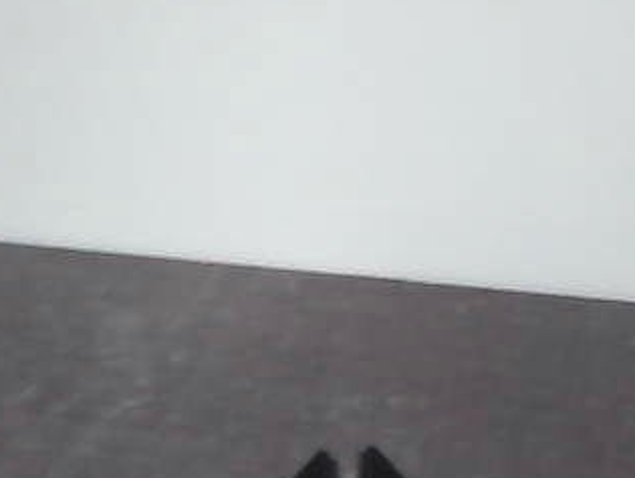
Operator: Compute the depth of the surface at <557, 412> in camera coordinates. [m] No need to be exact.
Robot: 0.57
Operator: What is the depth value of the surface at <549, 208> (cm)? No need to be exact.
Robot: 71
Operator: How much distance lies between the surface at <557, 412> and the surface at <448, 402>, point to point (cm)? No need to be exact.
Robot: 7
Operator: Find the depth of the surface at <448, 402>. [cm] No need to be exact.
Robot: 58
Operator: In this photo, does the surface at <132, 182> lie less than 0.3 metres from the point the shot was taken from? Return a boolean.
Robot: false
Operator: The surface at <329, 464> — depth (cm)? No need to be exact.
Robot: 12
